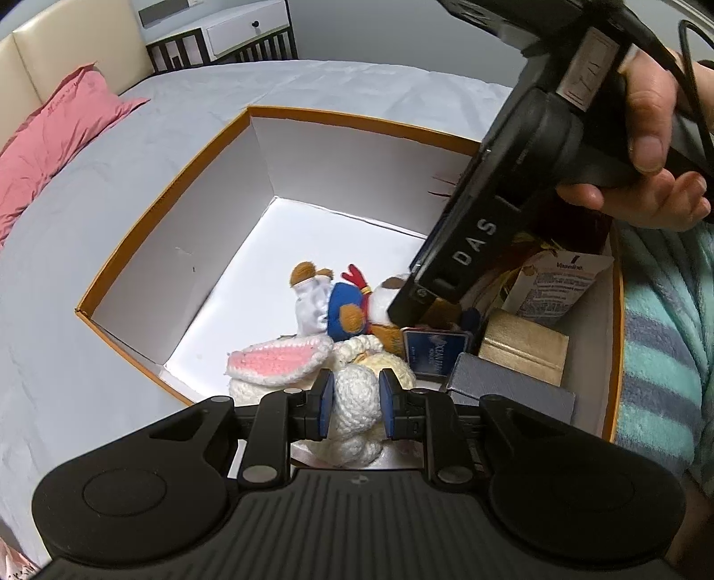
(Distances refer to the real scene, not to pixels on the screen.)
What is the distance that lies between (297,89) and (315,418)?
0.583 metres

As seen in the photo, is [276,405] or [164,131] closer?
[276,405]

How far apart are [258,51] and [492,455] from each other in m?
1.401

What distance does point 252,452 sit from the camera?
68mm

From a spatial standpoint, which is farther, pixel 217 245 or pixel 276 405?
pixel 217 245

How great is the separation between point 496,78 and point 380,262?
4.038ft

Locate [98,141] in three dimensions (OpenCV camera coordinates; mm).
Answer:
(-662, -396, 576)

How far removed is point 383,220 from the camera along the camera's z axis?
0.282m

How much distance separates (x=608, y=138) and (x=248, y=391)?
190 millimetres

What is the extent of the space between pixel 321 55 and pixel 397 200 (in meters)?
1.395

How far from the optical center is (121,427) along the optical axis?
21.6 cm

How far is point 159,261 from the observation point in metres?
0.199

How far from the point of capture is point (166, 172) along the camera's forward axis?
1.339 ft

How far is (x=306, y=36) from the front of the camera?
1129 millimetres

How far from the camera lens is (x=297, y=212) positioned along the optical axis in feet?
0.988

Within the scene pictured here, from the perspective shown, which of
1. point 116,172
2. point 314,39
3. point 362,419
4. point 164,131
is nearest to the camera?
point 362,419

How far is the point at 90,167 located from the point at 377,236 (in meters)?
0.673

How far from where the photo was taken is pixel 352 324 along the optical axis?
173 millimetres

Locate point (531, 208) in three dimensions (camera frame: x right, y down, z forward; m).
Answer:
(0.053, -0.028, 0.091)

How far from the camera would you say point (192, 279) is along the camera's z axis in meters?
0.239

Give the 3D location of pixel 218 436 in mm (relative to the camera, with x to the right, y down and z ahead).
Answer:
(-36, 36, 75)

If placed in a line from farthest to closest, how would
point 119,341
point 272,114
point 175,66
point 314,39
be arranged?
point 314,39 > point 175,66 > point 272,114 > point 119,341

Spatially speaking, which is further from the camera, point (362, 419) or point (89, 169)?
point (89, 169)
